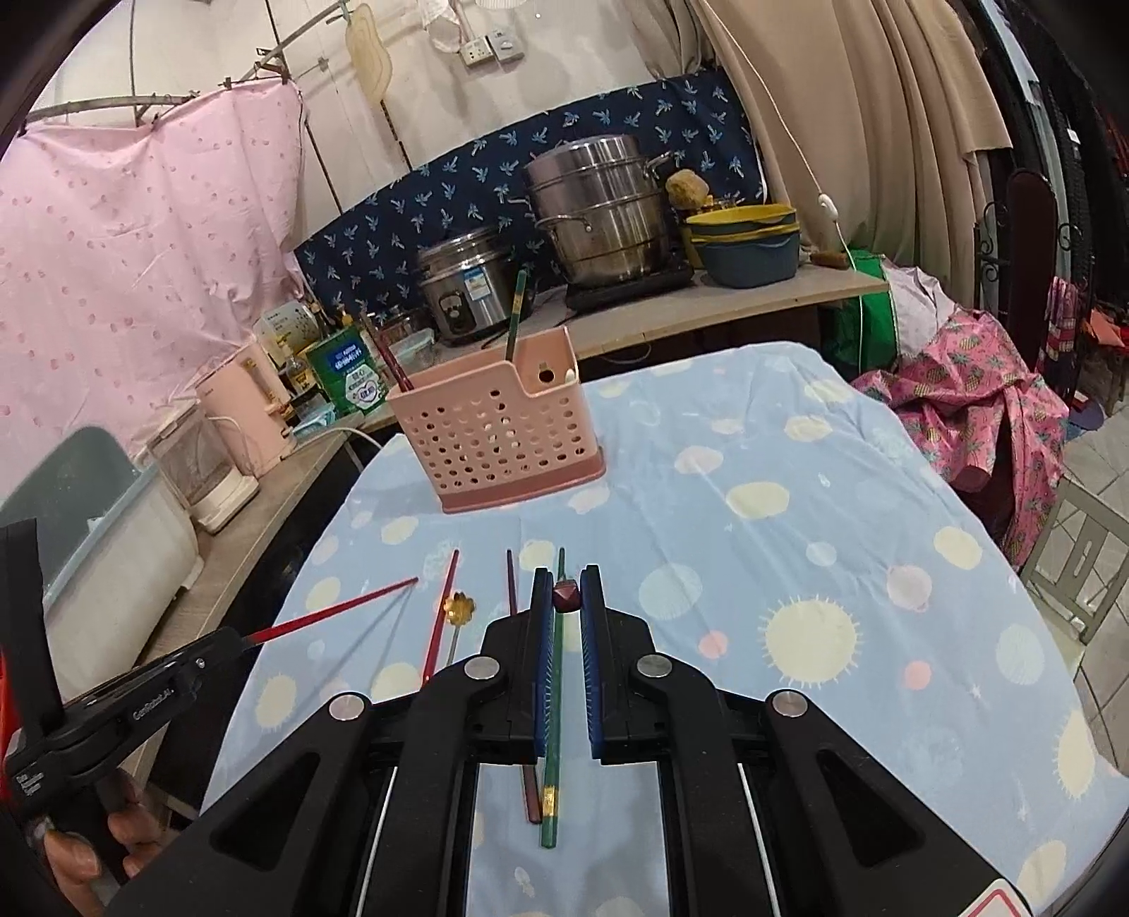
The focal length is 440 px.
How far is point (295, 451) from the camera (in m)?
0.76
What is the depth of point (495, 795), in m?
0.21
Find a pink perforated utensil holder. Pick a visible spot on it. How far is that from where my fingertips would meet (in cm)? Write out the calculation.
Where the fingertips would meet: at (571, 594), depth ≈ 12.9 cm
Pink perforated utensil holder: at (495, 431), depth ≈ 41.3 cm
Ahead = object depth - fingertip depth = 41.3 - 12.9 = 28.4 cm
Right of the fingertips ≈ -7.0 cm
Down from the fingertips ≈ -7.7 cm
Straight-line distance = √(ahead² + right² + down²) = √(28.4² + (-7.0)² + (-7.7)²) = 30.2 cm
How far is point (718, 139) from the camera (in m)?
0.85
